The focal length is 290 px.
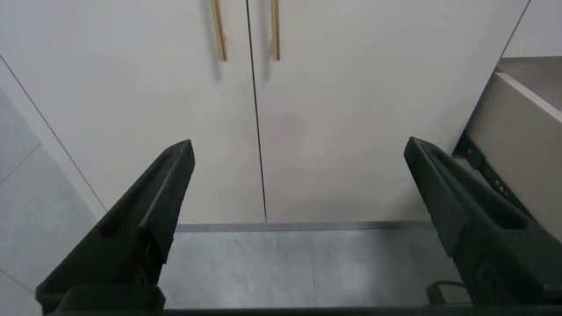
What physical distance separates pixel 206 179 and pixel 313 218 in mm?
314

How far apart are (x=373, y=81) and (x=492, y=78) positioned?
0.233 m

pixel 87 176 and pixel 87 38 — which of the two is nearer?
pixel 87 38

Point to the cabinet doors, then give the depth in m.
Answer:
[255,104], 0.524 m

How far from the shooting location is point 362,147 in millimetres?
606

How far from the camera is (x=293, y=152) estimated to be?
0.610 metres

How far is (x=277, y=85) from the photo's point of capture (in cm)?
49.8

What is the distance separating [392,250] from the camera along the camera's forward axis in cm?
85.8

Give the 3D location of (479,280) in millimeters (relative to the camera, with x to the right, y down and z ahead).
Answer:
(56, 34, 80)

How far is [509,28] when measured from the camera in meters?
0.443

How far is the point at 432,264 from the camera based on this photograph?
0.822 m

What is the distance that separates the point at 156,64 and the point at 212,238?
59.8 cm

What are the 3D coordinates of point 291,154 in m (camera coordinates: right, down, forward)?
(0.023, -0.012, 0.615)

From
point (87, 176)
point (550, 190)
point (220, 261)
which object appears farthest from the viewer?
point (220, 261)

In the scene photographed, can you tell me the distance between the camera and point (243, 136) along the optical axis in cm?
57.6

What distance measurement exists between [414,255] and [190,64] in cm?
80.0

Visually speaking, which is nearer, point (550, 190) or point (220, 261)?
point (550, 190)

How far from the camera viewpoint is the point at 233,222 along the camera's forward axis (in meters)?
0.785
